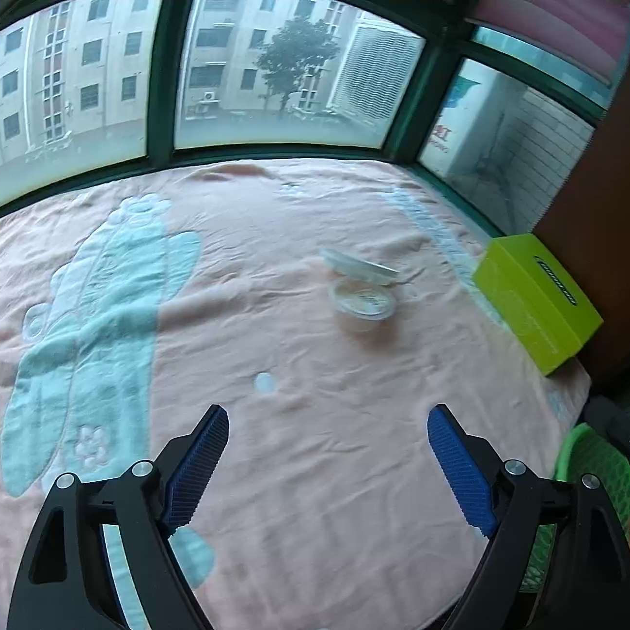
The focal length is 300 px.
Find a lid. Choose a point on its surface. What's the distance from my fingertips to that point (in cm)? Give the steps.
Where the fingertips would meet: pixel (324, 407), depth ≈ 13.1 cm
Lid: pixel (346, 265), depth ≈ 30.1 cm
Forward = object depth - fingertip depth = 30.1 - 13.1 = 17.0 cm
Right of the fingertips ≈ 2.2 cm
Down from the fingertips ≈ -10.0 cm
Straight-line distance = √(forward² + right² + down²) = √(17.0² + 2.2² + (-10.0)²) = 19.8 cm
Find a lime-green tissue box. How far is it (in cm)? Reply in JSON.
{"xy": [529, 287], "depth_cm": 34.7}
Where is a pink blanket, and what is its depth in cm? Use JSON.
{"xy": [96, 318], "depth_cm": 23.8}
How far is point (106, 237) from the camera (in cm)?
30.9
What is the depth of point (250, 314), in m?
0.296
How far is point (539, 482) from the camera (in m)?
0.060
